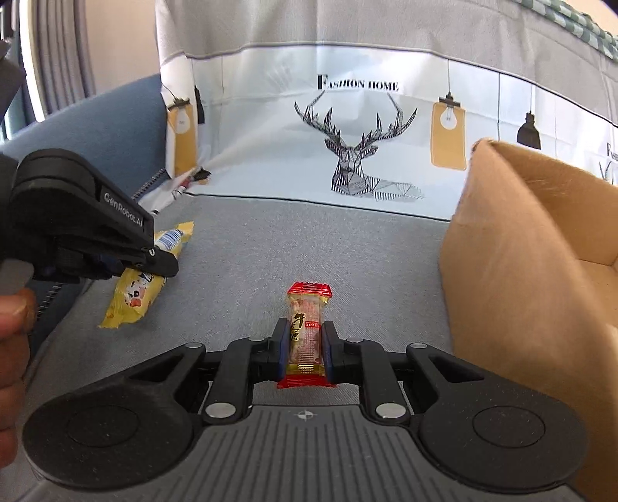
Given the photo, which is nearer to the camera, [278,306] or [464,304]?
[464,304]

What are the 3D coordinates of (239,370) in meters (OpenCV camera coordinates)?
(-0.018, 0.031, 0.075)

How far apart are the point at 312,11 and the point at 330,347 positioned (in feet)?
1.610

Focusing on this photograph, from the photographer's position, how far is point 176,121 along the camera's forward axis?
0.340m

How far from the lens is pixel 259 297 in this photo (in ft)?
0.771

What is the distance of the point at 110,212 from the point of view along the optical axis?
102 millimetres

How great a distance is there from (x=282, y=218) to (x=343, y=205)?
7.6 cm

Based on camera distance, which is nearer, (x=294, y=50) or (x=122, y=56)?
(x=294, y=50)

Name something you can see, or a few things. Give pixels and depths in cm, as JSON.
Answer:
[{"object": "small red-ended snack packet", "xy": [307, 328], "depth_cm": 12.9}, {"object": "open cardboard box", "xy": [521, 270], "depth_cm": 12.0}, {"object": "white deer-print cover", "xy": [347, 135], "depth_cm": 40.4}]

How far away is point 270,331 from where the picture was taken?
0.210m

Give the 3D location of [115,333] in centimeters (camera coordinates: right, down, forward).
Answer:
(-16.1, 6.3, 20.0)

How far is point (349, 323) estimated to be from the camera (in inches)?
8.50

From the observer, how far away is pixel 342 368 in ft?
0.294

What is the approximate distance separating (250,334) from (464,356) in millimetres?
159

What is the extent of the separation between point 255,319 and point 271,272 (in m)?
0.052

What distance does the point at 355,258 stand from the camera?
270mm

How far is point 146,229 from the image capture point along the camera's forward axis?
5.06 inches
